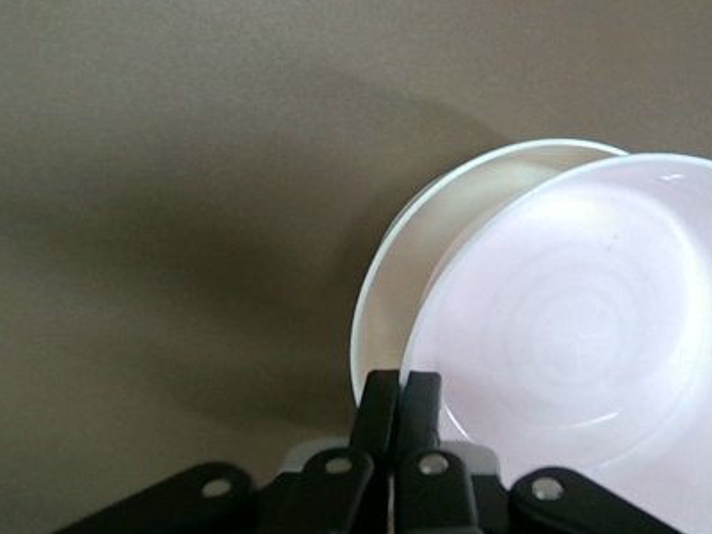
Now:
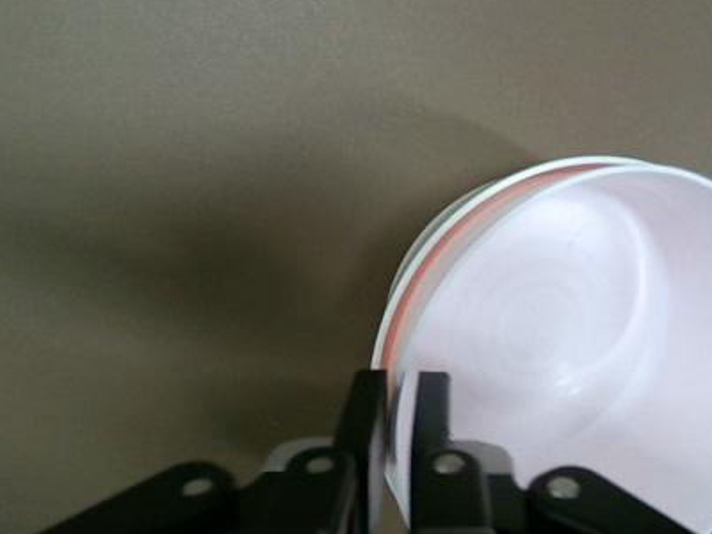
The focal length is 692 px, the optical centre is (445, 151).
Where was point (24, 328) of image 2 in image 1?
[40, 286]
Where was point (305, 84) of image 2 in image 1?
[300, 68]
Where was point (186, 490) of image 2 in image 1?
on the gripper
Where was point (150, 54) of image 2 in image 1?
[158, 37]
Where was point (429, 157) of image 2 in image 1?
[414, 137]
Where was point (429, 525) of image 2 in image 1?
on the gripper
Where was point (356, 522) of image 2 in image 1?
on the gripper
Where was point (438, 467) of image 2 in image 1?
on the gripper
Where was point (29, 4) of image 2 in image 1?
out of view
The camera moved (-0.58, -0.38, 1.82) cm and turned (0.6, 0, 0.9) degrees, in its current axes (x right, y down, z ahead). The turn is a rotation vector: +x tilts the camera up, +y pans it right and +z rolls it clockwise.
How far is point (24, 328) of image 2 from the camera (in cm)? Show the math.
Same point in image 1: (40, 286)
Lens distortion: small
With the camera's turn undone = (40, 286) rotated by (-0.6, 0, -0.9) degrees = (41, 300)
Disparity in y = 300 - 328 = -28 px
Pixels from centre = 300 - 151 = 149 px
Depth = (focal length * move down - pixels from centre * move ahead) / disparity = (692 * (-0.38) - 149 * 1.82) / (-28) = (-262.96 - 271.18) / (-28) = -534.14 / (-28) = 19.1 cm
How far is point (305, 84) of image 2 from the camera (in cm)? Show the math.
Same point in image 1: (300, 68)
Lens distortion: small
With the camera's turn undone = (300, 68) rotated by (-0.6, 0, -0.9) degrees = (299, 78)
Disparity in x = 299 - 305 = -6 px, too small to triangulate
Depth ≈ 20.1 cm
